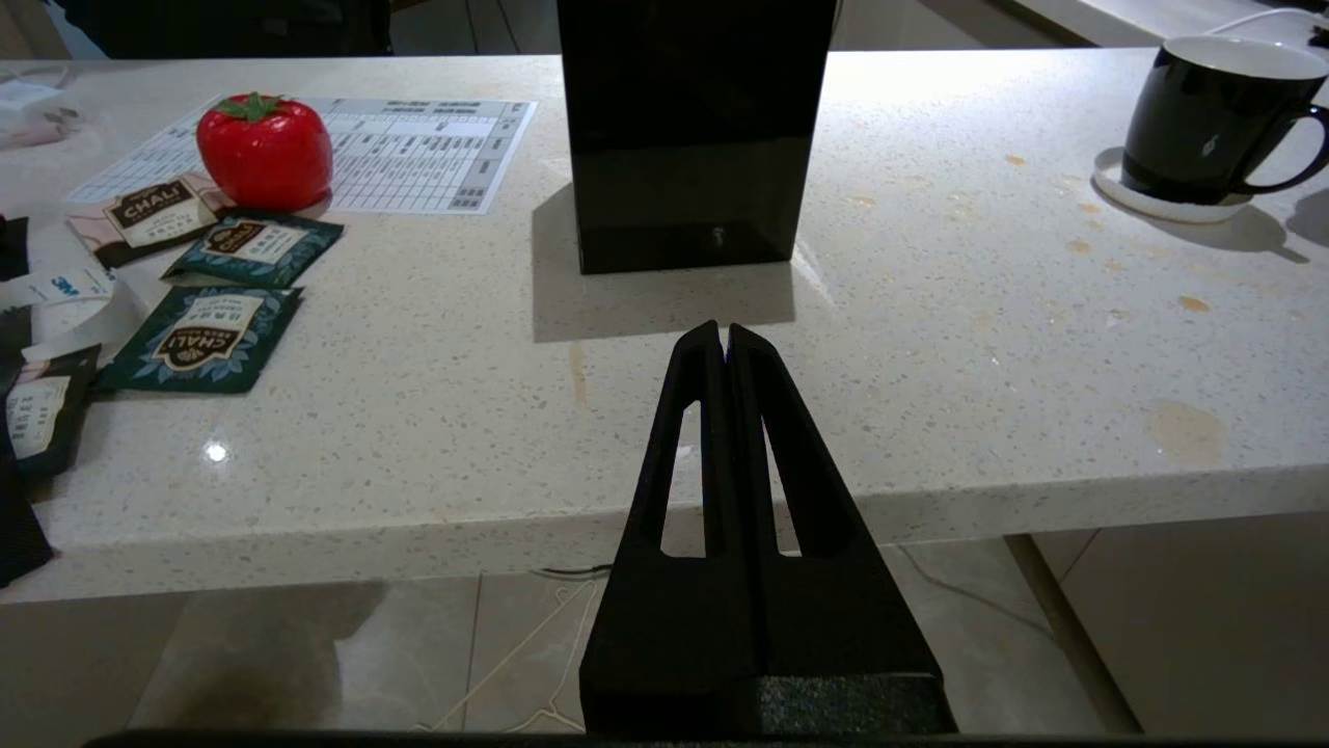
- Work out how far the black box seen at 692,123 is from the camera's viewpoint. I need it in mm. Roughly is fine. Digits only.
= 351
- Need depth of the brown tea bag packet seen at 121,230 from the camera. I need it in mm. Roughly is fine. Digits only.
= 431
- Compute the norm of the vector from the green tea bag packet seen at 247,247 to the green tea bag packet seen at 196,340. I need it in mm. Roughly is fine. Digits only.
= 88
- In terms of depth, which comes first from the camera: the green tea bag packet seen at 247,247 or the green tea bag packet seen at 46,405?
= green tea bag packet seen at 46,405
